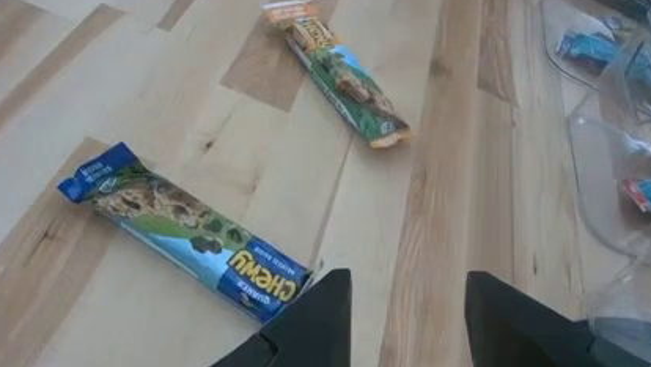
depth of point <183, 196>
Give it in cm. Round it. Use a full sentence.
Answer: The distance from the camera to point <183, 196> is 25cm.
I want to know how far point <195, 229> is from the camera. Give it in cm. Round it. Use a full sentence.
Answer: From the viewpoint of this photo, point <195, 229> is 24cm away.
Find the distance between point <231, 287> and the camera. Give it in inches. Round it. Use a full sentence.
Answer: The estimated depth of point <231, 287> from the camera is 9in.
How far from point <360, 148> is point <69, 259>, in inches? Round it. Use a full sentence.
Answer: distance from point <69, 259> to point <360, 148> is roughly 7in
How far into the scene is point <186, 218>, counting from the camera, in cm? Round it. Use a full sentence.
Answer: Point <186, 218> has a depth from the camera of 25cm.
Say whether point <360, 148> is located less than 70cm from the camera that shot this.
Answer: Yes.
